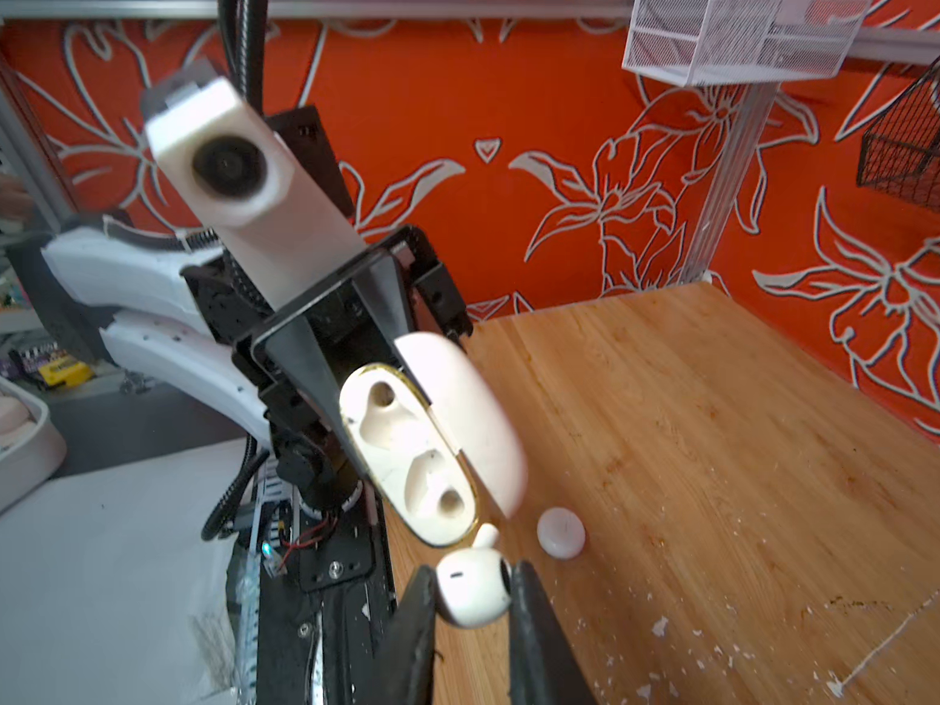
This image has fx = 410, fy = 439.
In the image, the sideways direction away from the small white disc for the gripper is left.
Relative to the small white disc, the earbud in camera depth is closer.
